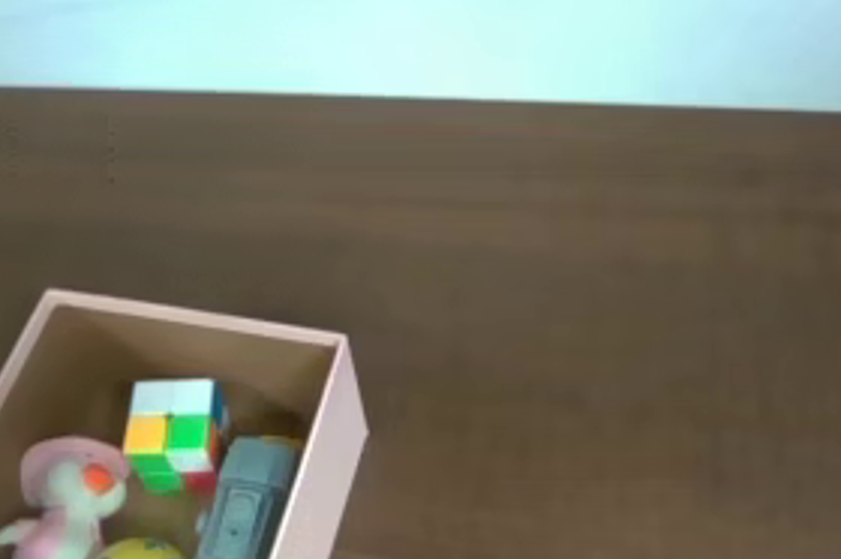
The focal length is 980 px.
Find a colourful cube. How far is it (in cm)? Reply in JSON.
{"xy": [175, 431], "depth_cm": 56.6}
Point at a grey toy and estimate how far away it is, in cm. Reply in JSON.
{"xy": [262, 461], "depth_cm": 52.0}
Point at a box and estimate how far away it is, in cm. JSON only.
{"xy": [103, 344], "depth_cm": 60.5}
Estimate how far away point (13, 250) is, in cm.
74.6
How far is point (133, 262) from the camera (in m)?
0.72
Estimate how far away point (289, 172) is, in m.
0.75
